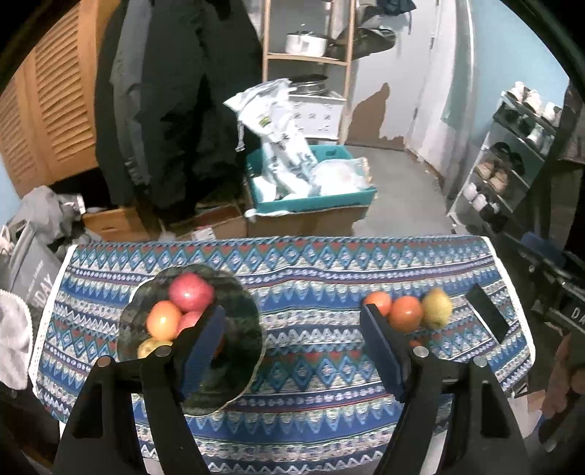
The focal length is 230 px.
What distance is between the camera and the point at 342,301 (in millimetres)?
362

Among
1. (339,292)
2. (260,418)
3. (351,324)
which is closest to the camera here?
(260,418)

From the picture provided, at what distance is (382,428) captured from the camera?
0.218m

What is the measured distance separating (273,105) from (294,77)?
0.342 metres

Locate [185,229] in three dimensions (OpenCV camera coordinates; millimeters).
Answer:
(-390, -62, 766)

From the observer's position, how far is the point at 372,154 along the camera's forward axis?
1.567 m

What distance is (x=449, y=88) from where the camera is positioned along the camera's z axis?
1030mm

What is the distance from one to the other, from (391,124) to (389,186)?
2.266ft

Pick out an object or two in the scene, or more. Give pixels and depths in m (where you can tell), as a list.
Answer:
- dark glass plate (241, 322)
- shoe rack (512, 164)
- patterned tablecloth (303, 292): 0.350 m
- black phone (488, 316)
- grey bag (33, 274)

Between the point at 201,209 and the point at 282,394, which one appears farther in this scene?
the point at 201,209

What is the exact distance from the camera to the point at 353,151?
1554 millimetres

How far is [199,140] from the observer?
1.833 ft

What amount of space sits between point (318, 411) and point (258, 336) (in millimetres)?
135

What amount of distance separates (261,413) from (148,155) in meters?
0.592

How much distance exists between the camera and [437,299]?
12.66 inches

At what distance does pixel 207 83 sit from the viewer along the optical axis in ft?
1.394

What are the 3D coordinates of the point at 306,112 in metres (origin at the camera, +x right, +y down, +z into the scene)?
(0.055, -0.454, 0.666)

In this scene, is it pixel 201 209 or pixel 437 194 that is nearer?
pixel 201 209
